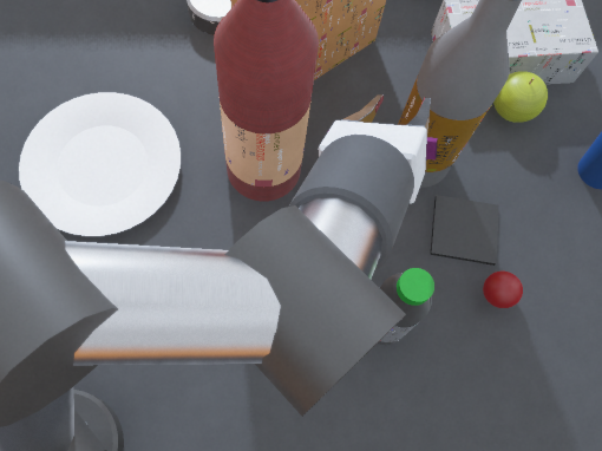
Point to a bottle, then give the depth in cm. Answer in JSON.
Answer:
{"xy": [469, 66], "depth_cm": 53.9}

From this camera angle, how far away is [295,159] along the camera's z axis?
2.138ft

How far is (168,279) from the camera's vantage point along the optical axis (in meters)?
0.30

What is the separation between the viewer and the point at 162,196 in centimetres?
69.3

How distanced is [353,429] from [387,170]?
1.058 feet

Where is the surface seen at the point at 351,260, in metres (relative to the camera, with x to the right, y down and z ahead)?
(0.028, 0.020, 0.351)

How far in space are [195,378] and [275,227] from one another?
1.159 feet

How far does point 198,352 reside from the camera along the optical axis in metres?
0.31

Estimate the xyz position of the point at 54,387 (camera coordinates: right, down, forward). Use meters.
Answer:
(-0.123, 0.081, 0.300)

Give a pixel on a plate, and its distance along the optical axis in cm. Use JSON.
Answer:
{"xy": [100, 163], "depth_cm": 71.3}

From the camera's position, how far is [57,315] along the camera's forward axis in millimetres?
258

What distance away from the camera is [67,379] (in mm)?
305

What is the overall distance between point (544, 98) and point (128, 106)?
49.2 cm

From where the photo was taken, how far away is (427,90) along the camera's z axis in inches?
22.91

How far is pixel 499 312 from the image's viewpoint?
684mm
